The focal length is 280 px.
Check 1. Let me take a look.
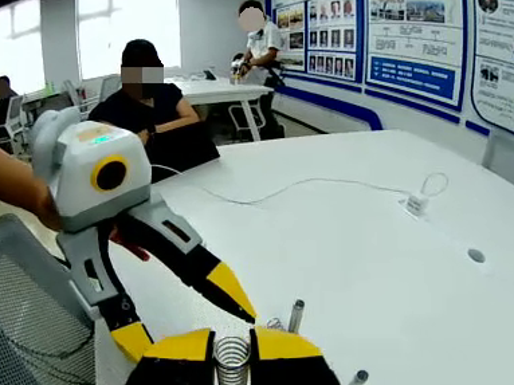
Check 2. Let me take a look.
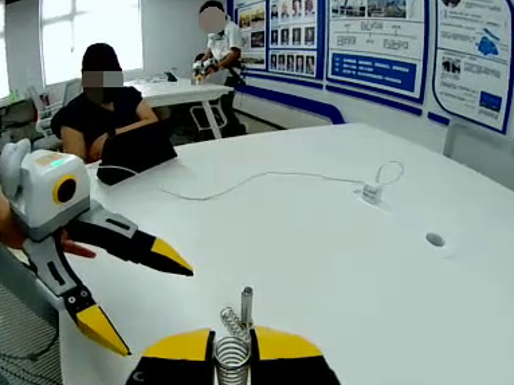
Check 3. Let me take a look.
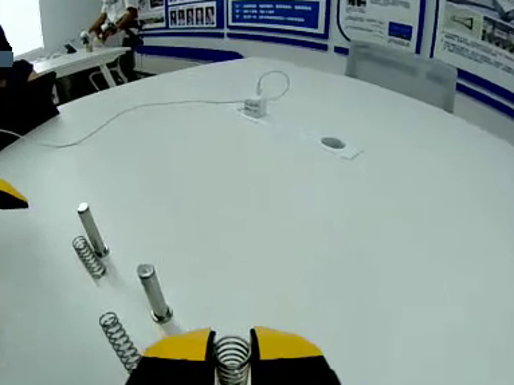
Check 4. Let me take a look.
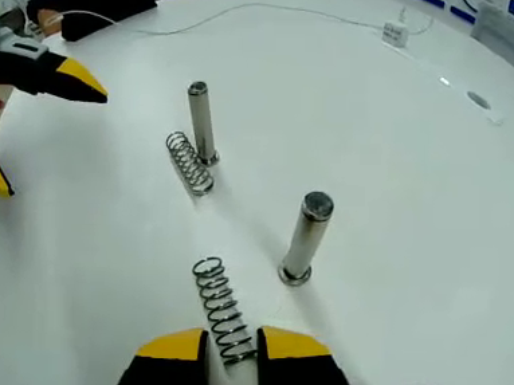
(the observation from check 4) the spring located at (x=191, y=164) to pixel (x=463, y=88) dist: 40 cm
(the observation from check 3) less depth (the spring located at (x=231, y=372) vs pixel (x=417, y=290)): the spring located at (x=231, y=372)
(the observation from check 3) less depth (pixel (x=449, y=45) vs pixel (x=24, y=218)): pixel (x=24, y=218)
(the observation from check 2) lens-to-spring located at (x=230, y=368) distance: 10 cm
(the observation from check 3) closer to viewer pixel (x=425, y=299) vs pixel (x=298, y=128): pixel (x=425, y=299)
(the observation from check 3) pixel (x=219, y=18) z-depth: 260 cm
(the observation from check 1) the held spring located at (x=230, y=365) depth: 10 cm
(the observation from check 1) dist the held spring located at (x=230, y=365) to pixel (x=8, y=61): 520 cm
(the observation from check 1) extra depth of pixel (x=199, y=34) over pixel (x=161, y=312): 372 cm
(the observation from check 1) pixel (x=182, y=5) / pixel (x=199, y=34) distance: 58 cm
